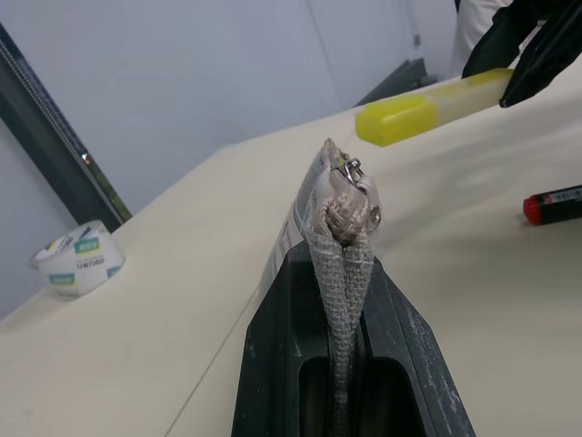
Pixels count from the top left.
| Euclidean distance the spot at pixel column 33, row 93 to the pouch fabric at column 341, row 264 | 91.5 cm |
| camera range to the spot at pixel column 240, row 305 | 28.1 cm |
| the spot at pixel column 57, row 274 camera distance | 41.5 cm |
